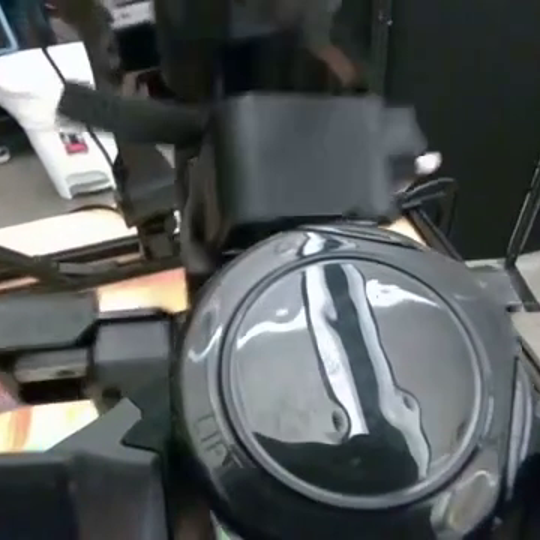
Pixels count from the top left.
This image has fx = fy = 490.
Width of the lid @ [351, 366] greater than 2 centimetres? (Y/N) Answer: Y.
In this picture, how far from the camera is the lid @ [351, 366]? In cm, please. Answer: 6.1 centimetres.
